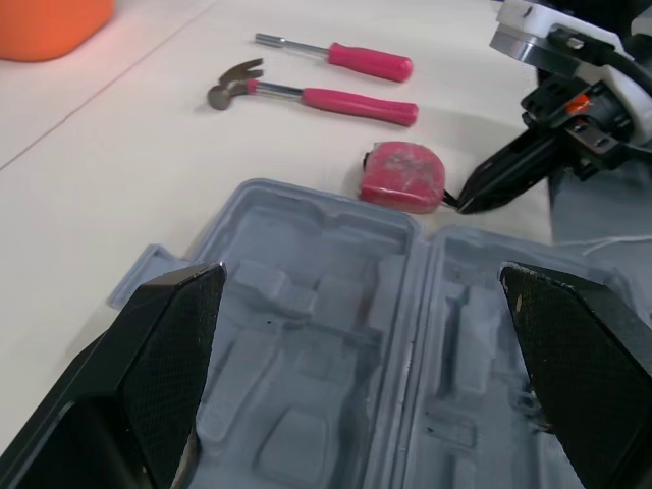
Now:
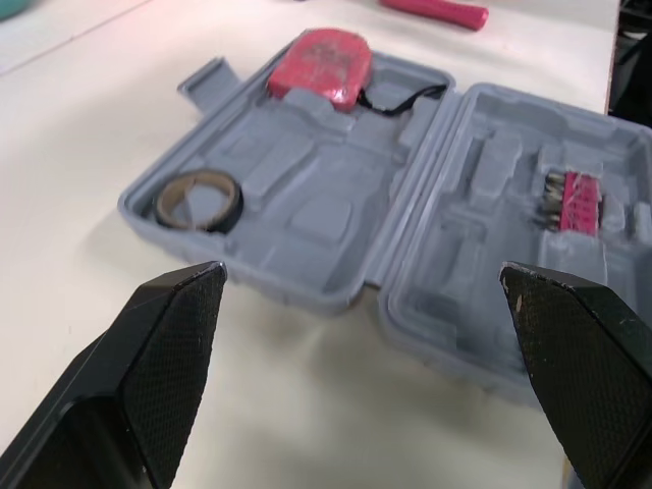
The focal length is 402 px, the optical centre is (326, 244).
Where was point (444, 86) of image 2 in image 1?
[409, 234]
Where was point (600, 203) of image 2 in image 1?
hidden
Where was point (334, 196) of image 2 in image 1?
[306, 412]
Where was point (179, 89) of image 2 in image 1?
[111, 301]
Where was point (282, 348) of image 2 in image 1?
out of view
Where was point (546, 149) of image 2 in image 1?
hidden
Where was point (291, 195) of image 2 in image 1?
[257, 419]
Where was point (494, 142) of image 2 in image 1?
[470, 309]
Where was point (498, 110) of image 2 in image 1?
[467, 258]
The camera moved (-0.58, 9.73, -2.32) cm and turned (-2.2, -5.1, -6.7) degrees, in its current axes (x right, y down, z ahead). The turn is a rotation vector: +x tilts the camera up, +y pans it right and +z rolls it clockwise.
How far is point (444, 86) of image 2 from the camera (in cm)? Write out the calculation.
Same point in image 1: (409, 234)
Lens distortion: small
Without the rotation = (409, 234) rotated by (2.2, 5.1, 6.7) degrees = (449, 230)
Shift in y = 230 − 86 = 144 px
Pixels from centre = 230 − 244 = -14 px
Depth = (focal length × move down − pixels from centre × move ahead) ÷ shift = (402 × 9.73 − (-14) × (-2.32)) ÷ 144 = (3911.46 − 32.48) ÷ 144 = 3878.98 ÷ 144 = 26.9 cm
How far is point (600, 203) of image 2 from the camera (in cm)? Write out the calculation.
Same point in image 1: hidden, so can't triangulate
Depth by eye ≈ 20.8 cm
